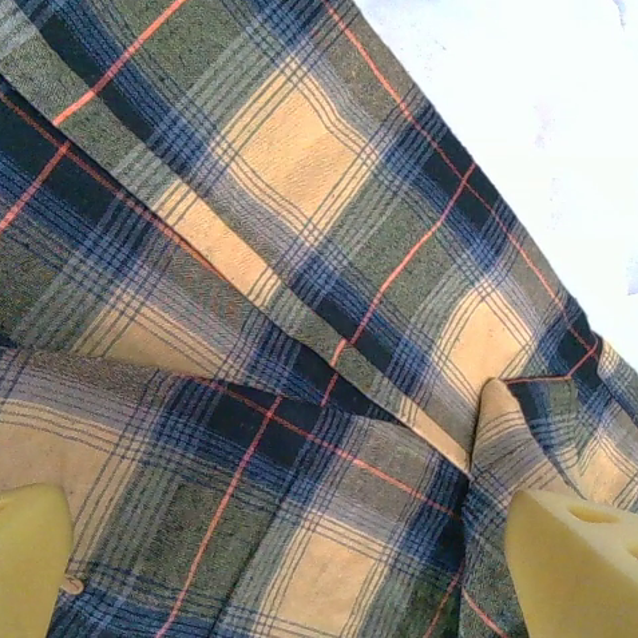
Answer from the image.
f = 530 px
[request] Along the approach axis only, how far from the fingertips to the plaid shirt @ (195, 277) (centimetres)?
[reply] 11.0
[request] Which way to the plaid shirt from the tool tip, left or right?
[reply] left
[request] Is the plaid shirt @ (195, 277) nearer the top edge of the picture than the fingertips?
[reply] yes
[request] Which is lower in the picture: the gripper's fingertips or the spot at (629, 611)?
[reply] the spot at (629, 611)
